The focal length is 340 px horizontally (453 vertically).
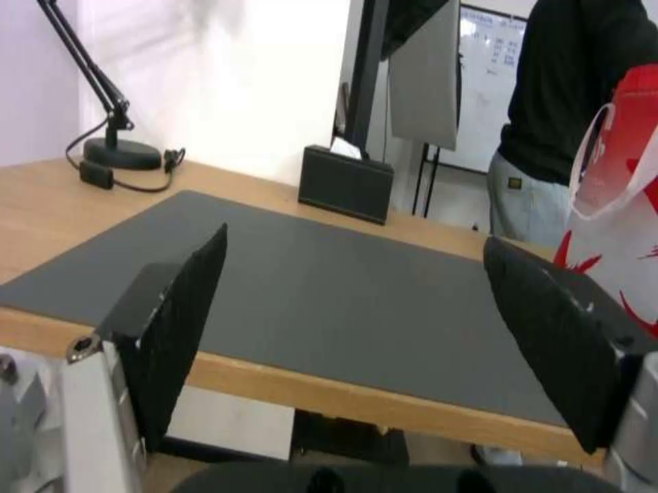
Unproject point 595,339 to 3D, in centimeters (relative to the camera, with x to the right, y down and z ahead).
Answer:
(6.8, 1.7, 8.4)

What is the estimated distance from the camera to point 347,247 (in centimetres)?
57.8

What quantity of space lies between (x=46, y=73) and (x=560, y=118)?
1.542 metres

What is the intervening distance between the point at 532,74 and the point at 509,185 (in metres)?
0.317

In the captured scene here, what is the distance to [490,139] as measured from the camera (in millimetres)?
2730

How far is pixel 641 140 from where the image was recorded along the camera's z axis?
1.451 ft

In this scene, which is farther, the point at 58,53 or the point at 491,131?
the point at 491,131

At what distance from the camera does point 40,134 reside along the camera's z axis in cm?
76.6

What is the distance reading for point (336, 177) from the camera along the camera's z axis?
29.15 inches

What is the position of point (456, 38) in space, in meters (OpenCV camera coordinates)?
(0.614, -0.762, 1.591)

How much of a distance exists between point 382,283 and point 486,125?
2.649 m

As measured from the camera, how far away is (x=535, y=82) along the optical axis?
1.233 metres

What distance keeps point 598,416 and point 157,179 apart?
0.725 meters

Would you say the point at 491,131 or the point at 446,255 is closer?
the point at 446,255

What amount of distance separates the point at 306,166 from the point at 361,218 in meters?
0.151

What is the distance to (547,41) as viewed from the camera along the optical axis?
118.9cm

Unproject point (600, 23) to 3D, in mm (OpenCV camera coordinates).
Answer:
(869, -540, 1053)

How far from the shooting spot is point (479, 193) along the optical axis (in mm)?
2935

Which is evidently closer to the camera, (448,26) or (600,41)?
(600,41)

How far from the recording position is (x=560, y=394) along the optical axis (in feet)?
0.313

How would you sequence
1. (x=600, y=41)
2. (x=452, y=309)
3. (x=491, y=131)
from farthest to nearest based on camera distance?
(x=491, y=131)
(x=600, y=41)
(x=452, y=309)

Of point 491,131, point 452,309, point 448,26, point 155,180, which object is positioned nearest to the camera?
point 452,309

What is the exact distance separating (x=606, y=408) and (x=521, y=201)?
1395 mm
